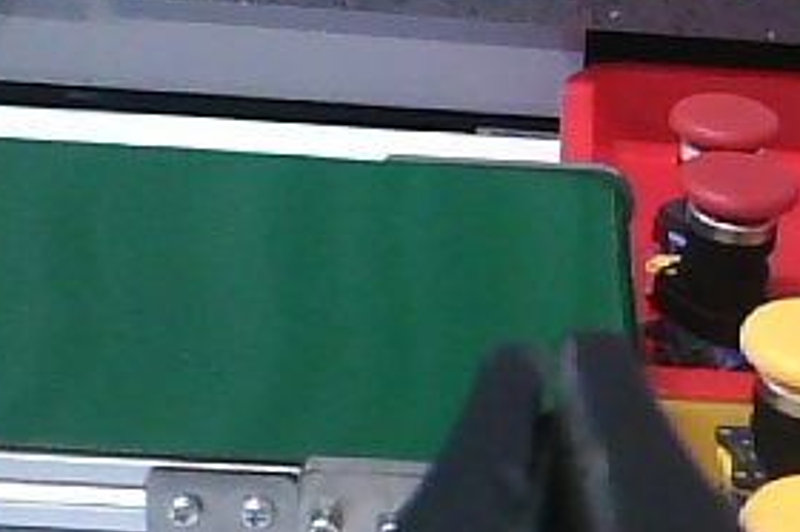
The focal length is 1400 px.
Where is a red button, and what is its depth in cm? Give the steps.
Pixel: (747, 190)
Endpoints: (684, 188), (798, 188)
Size in the image = 798 − 684 = 114 px
Actual size ≈ 3.5 cm
Depth = focal length × actual size / size in the image = 1400 × 3.5 / 114 = 43.0 cm
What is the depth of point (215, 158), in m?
0.443
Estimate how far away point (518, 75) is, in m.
0.634
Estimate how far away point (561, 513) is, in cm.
8.8
